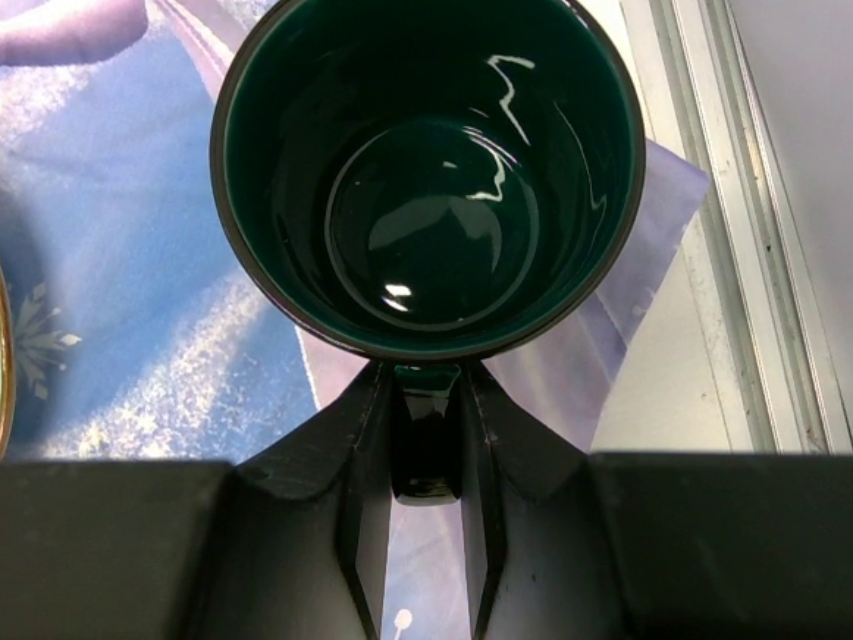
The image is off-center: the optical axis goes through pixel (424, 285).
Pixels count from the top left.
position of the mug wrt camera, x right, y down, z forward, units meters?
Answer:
(0.001, -0.038, 0.153)
